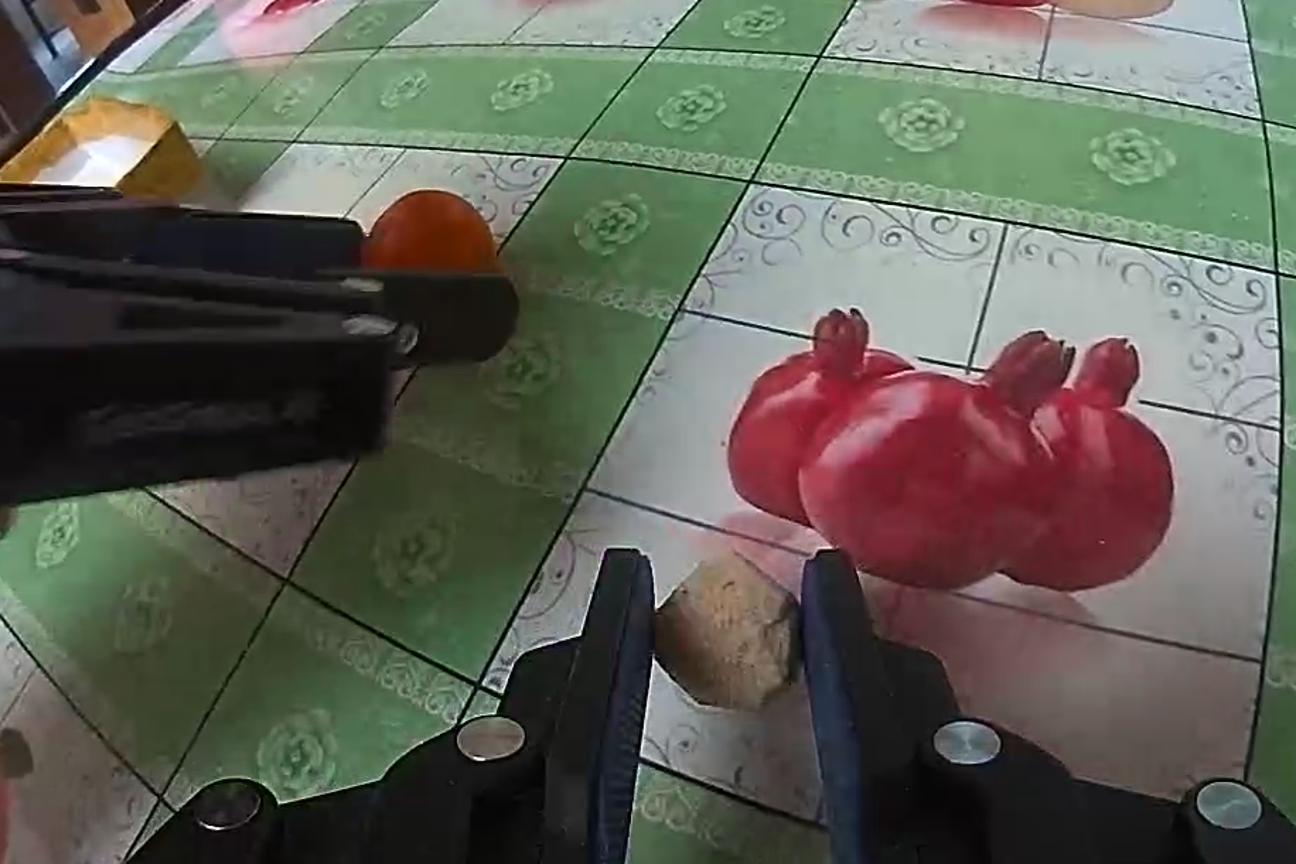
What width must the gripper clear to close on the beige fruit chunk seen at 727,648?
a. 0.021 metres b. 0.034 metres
a. 0.021 metres
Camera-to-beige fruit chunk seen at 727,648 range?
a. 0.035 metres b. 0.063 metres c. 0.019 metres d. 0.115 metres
d. 0.115 metres
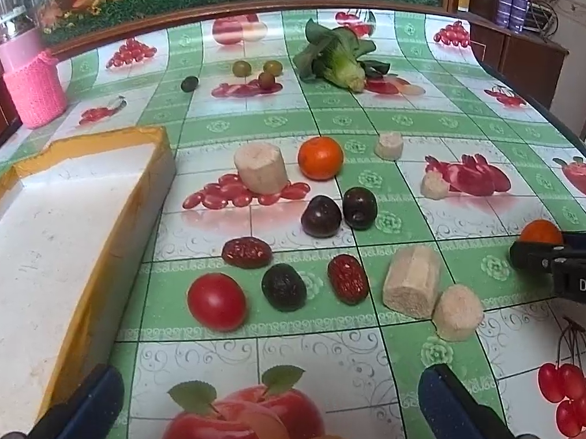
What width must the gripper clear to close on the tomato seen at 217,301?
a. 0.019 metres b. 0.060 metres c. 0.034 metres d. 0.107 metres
c. 0.034 metres
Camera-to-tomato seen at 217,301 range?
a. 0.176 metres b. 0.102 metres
a. 0.176 metres
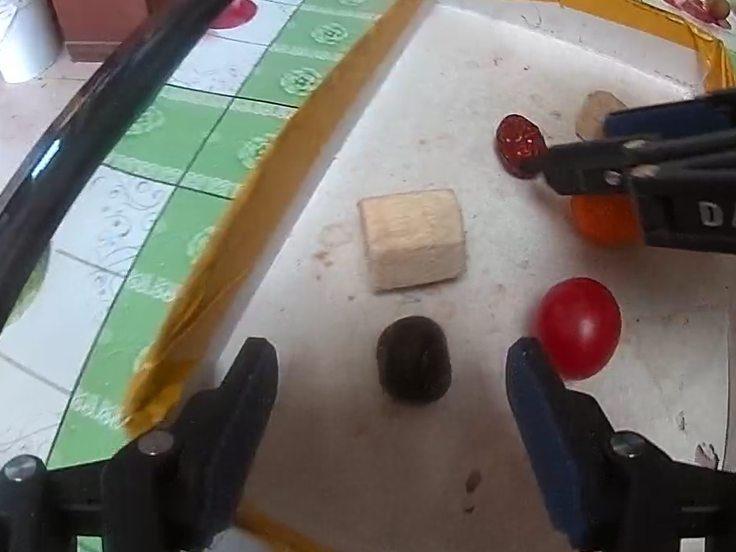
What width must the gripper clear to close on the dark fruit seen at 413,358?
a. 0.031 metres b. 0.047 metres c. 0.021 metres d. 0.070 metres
c. 0.021 metres
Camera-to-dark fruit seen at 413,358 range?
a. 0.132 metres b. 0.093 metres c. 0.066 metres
a. 0.132 metres
